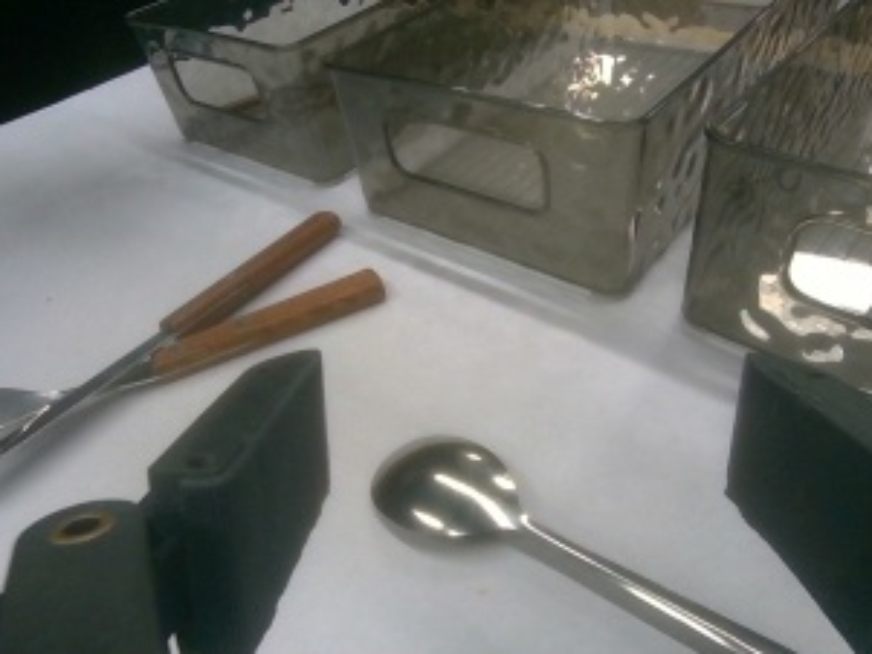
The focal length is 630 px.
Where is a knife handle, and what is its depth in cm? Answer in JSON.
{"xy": [218, 302], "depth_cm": 27.3}
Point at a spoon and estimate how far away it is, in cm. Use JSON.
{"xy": [444, 493], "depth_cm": 20.2}
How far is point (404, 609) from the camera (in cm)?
17.9
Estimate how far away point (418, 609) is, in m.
0.179
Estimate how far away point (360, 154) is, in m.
0.301
